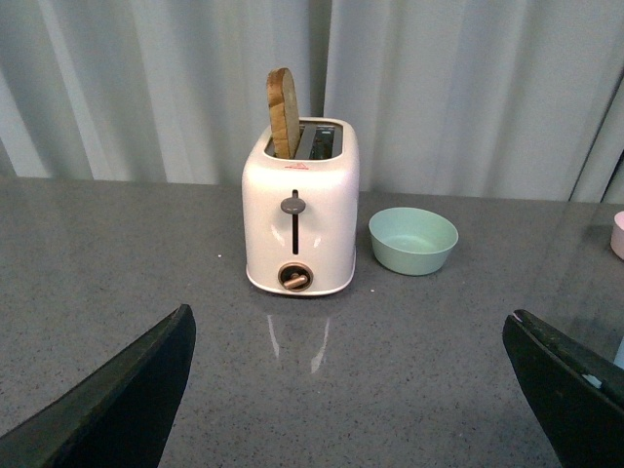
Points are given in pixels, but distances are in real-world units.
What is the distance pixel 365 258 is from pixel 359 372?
7.87 inches

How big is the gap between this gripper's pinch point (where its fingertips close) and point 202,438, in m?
0.282

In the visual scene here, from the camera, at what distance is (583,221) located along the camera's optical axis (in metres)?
0.655

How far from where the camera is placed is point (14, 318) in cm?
44.4

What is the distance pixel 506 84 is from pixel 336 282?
0.445 metres

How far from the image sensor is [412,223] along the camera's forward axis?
1.916 feet

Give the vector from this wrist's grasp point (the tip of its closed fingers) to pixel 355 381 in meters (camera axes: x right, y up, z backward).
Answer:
(0.033, -0.115, -0.271)

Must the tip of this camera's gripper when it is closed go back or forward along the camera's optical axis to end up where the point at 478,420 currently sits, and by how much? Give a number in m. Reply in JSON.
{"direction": "forward", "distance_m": 0.236}

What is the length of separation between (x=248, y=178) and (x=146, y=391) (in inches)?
13.50

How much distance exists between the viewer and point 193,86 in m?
0.658

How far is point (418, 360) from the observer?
1.297 feet

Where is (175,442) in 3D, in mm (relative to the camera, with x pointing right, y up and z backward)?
(-112, -167, -319)

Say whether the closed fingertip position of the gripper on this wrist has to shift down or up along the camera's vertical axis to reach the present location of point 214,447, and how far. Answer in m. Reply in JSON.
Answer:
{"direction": "down", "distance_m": 0.148}

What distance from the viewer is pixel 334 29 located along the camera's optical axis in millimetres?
584

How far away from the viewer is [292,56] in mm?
610

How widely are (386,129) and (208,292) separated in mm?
418

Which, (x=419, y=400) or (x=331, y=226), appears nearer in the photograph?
(x=419, y=400)

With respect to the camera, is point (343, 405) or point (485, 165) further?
point (485, 165)

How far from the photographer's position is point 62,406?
6.5 cm

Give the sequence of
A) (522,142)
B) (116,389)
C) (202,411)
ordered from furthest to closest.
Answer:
(522,142) → (202,411) → (116,389)

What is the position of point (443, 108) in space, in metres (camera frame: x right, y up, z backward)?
(0.220, 0.219, -0.648)

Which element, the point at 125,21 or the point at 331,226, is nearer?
the point at 331,226

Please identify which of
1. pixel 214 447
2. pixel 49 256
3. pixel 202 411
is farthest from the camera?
pixel 49 256

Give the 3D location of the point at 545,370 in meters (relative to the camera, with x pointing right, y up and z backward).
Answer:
(0.051, -0.029, -0.084)

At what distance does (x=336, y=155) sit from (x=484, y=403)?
0.948 ft

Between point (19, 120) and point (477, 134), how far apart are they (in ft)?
2.710

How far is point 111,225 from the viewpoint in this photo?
0.626 m
